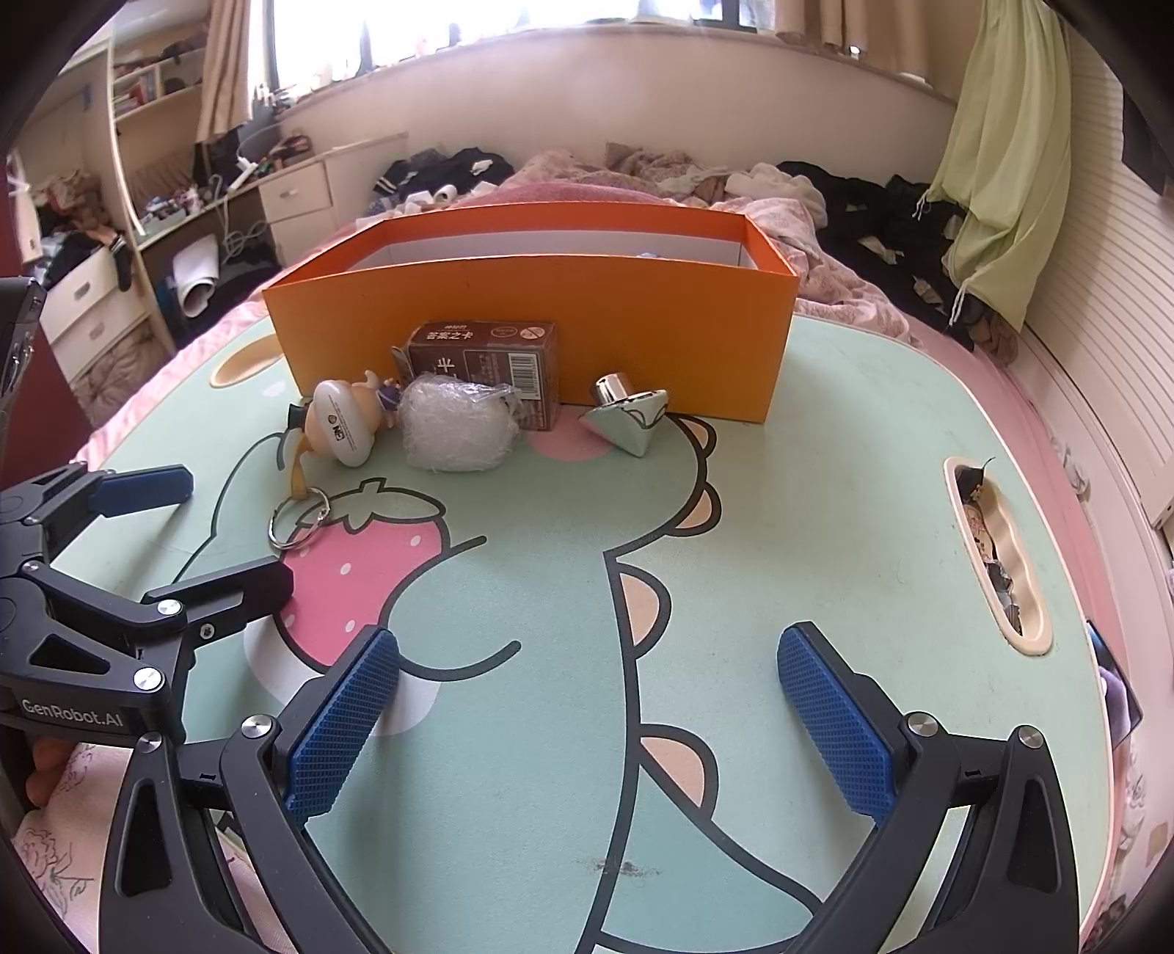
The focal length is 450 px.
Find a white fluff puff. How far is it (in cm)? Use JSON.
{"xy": [458, 425], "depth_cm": 14.2}
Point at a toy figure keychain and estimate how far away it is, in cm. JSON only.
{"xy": [340, 422], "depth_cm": 14.8}
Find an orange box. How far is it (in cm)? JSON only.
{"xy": [674, 296], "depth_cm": 14.5}
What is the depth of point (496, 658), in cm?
11.3
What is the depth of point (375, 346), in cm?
17.8
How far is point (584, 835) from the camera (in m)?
0.080
